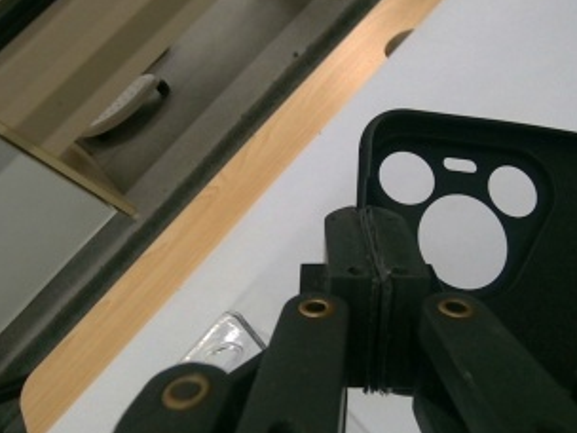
depth to the surface at (538, 112) ... 307 mm
front-most of the surface at (477, 428), the surface at (150, 181) ... The surface at (477, 428)
closer to camera (the surface at (410, 225) vs the surface at (414, 354)) ... The surface at (414, 354)
